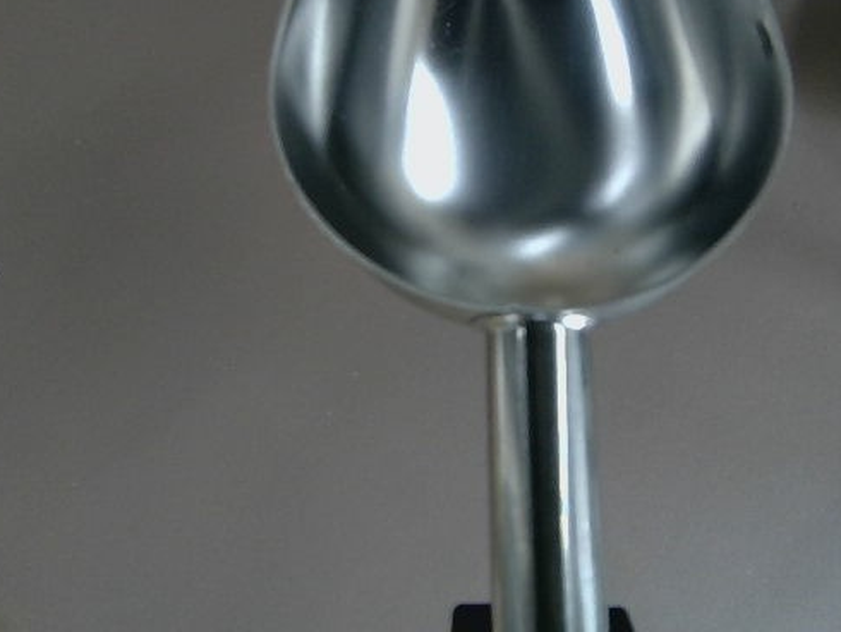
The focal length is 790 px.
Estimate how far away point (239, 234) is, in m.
0.353
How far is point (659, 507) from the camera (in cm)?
36.9
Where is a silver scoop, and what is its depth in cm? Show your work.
Location: (532, 81)
Endpoints: (318, 219), (738, 219)
Apparent span = 738 − 318 = 420 px
Real span ≈ 7.2 cm
Depth = focal length × real span / apparent span = 790 × 7.2 / 420 = 13.5 cm
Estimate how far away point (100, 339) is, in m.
0.342
